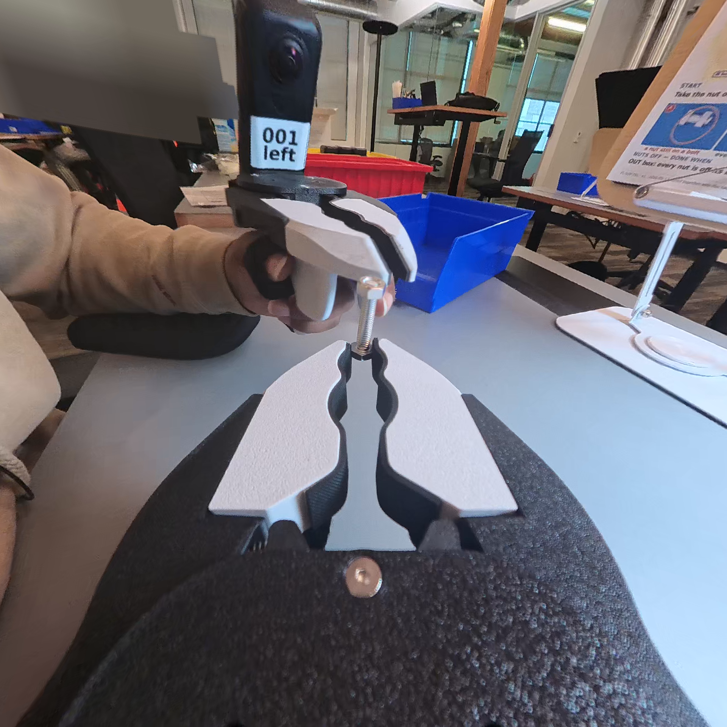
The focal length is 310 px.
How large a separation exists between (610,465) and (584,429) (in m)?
0.035

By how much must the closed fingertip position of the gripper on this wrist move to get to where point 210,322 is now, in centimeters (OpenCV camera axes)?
(-16.2, -3.5, 17.9)

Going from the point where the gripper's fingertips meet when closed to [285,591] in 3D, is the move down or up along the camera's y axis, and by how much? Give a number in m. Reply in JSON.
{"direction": "down", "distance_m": 0.044}

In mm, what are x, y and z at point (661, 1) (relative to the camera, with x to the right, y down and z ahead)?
(3261, -3962, 3340)

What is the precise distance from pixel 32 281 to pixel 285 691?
14.21 inches

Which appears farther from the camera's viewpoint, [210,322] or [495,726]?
[210,322]

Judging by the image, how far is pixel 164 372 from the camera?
0.288 m

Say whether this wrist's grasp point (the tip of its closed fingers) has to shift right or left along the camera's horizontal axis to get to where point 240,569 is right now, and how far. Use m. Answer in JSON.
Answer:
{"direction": "left", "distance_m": 0.020}

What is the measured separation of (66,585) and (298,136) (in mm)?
290

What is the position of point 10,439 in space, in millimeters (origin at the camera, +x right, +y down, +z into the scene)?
(-217, 47, 187)

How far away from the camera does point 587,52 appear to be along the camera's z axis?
3.699 meters

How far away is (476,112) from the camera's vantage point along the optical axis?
2.671m

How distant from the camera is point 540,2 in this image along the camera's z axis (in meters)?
4.194

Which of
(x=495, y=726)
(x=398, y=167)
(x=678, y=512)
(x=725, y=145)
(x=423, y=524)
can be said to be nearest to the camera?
(x=495, y=726)

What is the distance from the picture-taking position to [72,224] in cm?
26.8

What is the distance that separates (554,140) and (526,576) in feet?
19.151

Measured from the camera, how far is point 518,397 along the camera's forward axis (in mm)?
291

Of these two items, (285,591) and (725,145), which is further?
(725,145)

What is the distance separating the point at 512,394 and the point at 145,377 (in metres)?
0.344

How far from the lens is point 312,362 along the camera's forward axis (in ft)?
0.363

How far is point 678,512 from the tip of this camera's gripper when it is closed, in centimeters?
24.6

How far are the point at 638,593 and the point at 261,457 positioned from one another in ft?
0.731

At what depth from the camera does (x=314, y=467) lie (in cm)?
7.2

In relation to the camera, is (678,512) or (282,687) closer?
(282,687)

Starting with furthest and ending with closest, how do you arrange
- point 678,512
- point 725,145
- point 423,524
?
1. point 725,145
2. point 678,512
3. point 423,524

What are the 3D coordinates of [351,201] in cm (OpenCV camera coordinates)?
(-0.7, -10.1, 18.9)

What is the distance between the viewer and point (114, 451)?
0.218 meters
